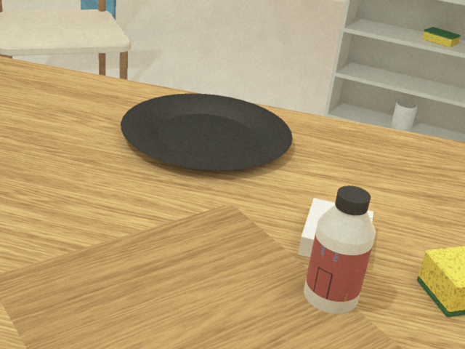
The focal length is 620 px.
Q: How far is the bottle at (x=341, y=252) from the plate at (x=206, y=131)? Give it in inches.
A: 15.2 inches
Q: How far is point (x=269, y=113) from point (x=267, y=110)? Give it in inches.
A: 0.5 inches
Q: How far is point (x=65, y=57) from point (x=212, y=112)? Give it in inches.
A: 97.4 inches
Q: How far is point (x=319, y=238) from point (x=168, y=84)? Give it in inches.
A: 100.7 inches
